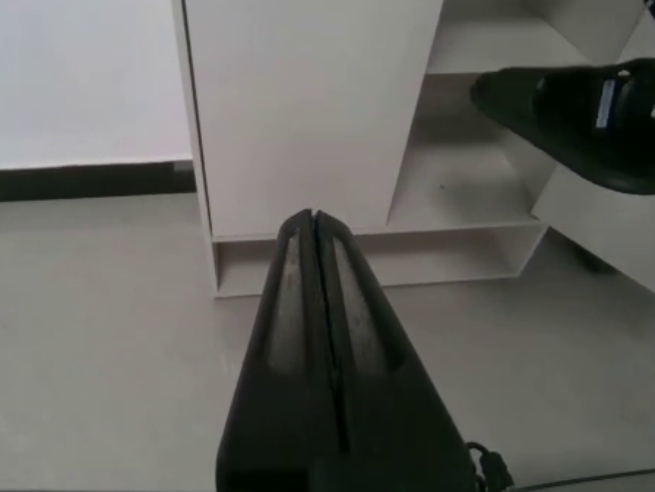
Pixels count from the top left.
The cabinet at pixel (306, 97) and pixel (622, 324) sit about 61.1 centimeters from each other.
Taking pixel (617, 416) as the reference, pixel (622, 324) is farther away by 10.4 centimeters.
distance from pixel (108, 125) to pixel (534, 154) is roughly 62.3 centimeters
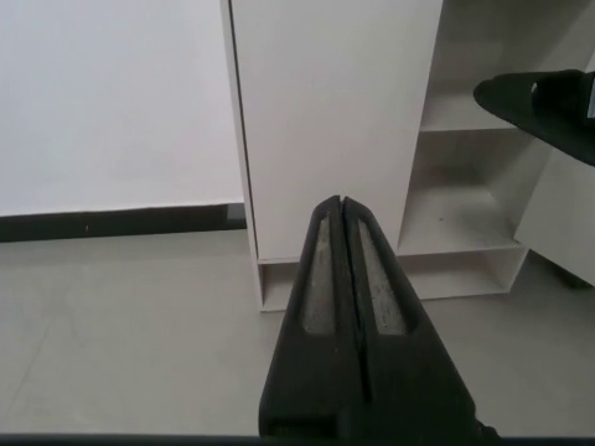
Pixel (319, 117) and pixel (335, 93) sit about 3.4 centimeters from each other.
Taking the black slippers at pixel (570, 112) as the reference, pixel (227, 48) is farther away by 10.3 centimeters.
distance from the black slippers at pixel (570, 112) to the cabinet at pixel (335, 112) is roughly 25.0 centimeters
